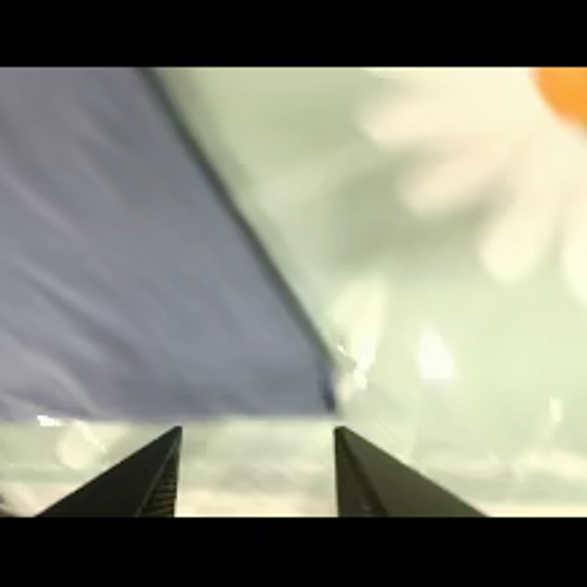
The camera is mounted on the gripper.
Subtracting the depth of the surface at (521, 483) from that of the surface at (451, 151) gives -60 millimeters.
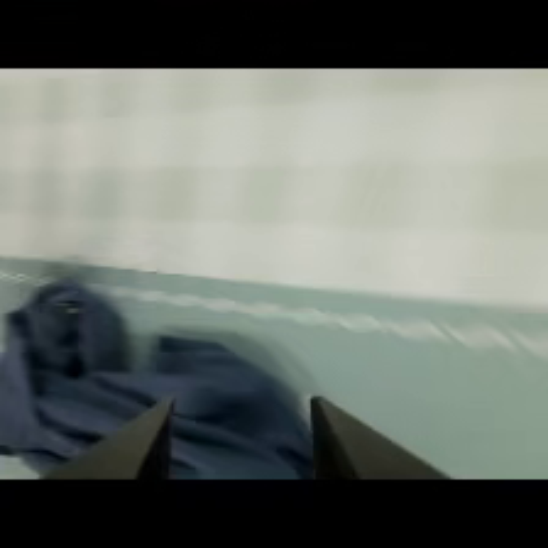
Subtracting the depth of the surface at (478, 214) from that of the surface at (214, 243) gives 102 millimeters.
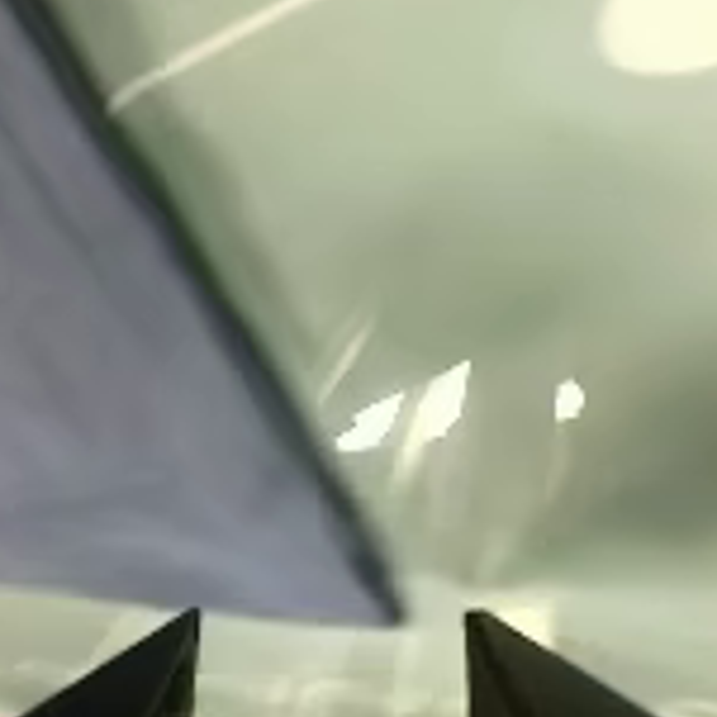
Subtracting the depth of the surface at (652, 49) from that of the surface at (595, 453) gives 40 millimeters.
